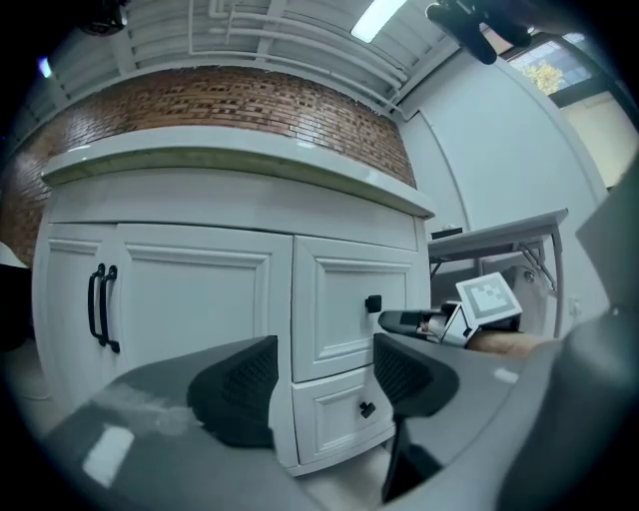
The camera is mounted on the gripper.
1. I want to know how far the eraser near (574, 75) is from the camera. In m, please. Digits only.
Not visible
2. At which pixel can you see any drawers, and how far away, in m?
(349, 309), 0.235 m
